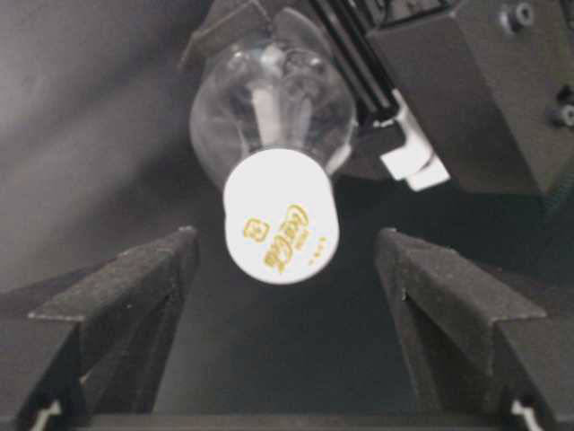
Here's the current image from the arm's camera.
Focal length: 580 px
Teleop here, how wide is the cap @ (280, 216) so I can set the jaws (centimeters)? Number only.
3.2

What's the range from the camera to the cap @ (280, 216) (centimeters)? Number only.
16.1

